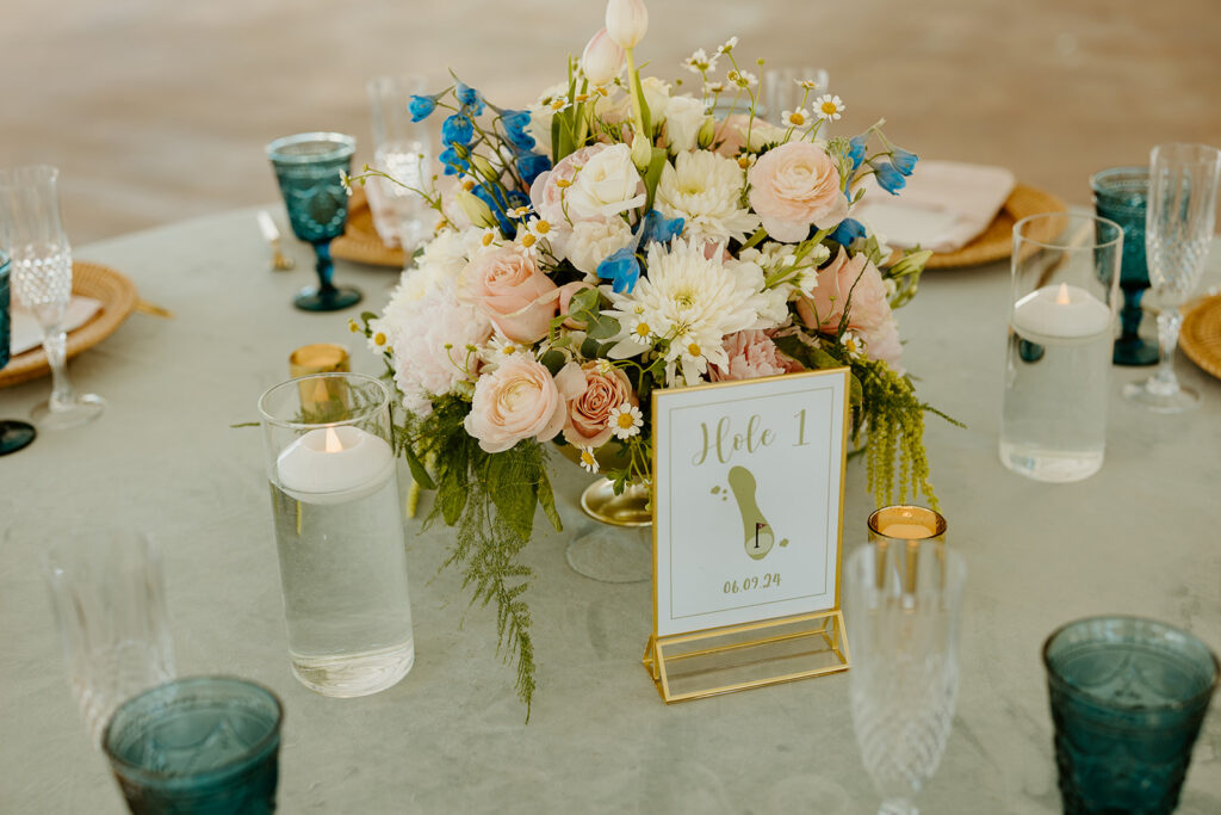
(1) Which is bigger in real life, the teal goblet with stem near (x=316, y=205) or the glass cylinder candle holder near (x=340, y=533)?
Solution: The glass cylinder candle holder.
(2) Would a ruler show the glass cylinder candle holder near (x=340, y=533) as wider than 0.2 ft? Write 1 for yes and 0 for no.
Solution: 1
